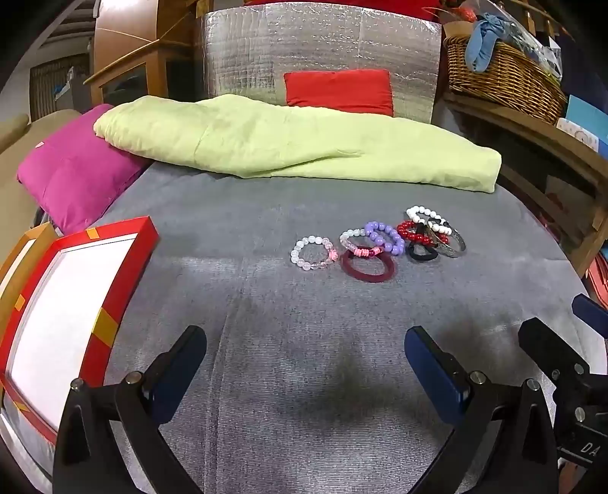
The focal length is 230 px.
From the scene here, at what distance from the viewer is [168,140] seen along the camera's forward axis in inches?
12.85

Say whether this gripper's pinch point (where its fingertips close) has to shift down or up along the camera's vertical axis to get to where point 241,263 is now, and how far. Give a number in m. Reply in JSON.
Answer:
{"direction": "up", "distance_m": 0.031}

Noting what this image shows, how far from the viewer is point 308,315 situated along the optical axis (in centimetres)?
18.6

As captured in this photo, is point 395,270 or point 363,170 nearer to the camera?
point 395,270

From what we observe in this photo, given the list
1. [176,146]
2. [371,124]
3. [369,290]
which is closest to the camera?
[369,290]

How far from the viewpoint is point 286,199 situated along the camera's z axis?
32.4cm

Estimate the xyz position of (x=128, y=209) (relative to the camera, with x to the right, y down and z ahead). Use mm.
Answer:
(-304, -89, 315)

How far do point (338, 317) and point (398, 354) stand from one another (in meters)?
0.057

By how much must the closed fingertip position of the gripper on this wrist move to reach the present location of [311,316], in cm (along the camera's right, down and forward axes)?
(0.7, 1.0, 5.4)

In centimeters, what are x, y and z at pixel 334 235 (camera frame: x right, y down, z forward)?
(3.6, -2.8, 26.2)

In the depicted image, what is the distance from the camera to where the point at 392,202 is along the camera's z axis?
325 millimetres

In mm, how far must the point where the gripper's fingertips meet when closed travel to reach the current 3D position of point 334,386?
56

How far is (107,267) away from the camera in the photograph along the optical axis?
0.690 ft

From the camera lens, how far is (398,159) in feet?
1.216

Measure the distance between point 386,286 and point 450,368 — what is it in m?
0.140

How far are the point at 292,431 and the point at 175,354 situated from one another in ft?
0.302

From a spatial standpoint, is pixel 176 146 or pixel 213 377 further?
pixel 176 146

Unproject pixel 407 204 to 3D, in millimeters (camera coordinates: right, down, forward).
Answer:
(158, -85, 321)

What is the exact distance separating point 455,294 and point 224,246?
0.826 feet

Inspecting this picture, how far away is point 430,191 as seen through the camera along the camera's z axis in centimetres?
36.4

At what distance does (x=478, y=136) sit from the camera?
0.729 meters

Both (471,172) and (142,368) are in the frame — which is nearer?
(142,368)

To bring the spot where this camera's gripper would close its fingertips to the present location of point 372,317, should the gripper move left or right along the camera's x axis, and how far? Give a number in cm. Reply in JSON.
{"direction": "right", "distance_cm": 5.7}

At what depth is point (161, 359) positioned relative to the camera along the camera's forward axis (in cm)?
7.4

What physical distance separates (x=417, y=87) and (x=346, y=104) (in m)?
0.337

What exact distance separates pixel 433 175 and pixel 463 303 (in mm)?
283

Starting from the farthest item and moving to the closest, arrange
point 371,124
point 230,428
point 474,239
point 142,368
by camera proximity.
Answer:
1. point 371,124
2. point 474,239
3. point 142,368
4. point 230,428
